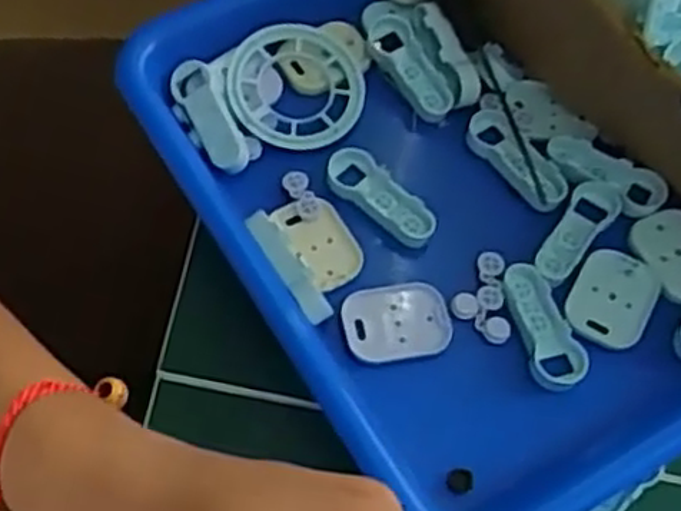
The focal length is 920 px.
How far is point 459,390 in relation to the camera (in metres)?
0.343

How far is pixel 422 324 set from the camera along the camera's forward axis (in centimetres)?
35.1

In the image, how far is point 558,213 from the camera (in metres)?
0.376

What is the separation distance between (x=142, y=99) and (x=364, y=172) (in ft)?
0.310

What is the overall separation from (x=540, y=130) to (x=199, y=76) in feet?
0.474

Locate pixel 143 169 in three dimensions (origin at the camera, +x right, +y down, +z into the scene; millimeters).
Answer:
(-106, -46, 492)

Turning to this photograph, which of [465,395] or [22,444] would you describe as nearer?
[22,444]

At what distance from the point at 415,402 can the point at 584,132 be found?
141mm

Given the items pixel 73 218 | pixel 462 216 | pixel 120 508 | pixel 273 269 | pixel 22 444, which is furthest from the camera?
pixel 73 218

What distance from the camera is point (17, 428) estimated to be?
233mm

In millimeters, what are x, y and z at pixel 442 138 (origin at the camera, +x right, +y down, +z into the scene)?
(43, -49, 403)

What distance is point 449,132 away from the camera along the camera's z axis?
402 millimetres

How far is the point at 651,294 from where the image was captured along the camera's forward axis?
1.196ft

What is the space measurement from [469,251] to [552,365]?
57 millimetres

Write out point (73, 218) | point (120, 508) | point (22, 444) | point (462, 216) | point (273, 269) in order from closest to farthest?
1. point (120, 508)
2. point (22, 444)
3. point (273, 269)
4. point (462, 216)
5. point (73, 218)

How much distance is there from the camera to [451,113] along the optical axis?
398 mm

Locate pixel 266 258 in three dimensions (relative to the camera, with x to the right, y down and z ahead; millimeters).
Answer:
(-28, 1, 342)

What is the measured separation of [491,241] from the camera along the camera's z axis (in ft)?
1.231

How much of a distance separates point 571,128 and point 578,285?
0.074 meters

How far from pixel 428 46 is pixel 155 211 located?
0.164 meters

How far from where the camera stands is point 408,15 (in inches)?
16.23

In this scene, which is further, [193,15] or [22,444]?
[193,15]

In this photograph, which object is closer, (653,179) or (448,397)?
(448,397)
